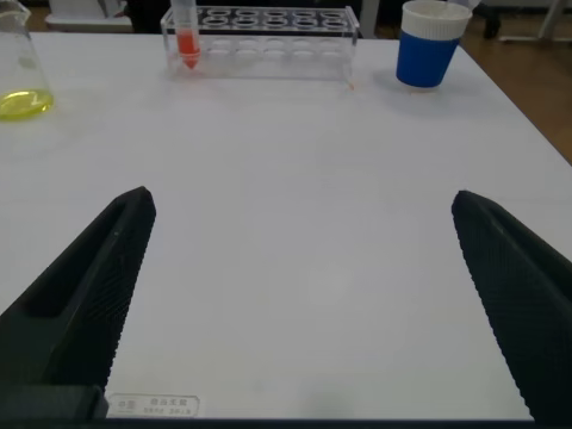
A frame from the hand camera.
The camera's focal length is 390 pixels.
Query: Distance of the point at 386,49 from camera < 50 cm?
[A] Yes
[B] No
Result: B
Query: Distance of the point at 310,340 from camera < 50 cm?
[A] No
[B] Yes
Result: B
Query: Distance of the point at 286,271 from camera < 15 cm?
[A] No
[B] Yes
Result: A
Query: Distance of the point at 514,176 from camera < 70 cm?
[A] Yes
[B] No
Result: A
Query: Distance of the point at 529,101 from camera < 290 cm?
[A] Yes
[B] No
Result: A
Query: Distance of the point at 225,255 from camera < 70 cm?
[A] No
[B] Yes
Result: B
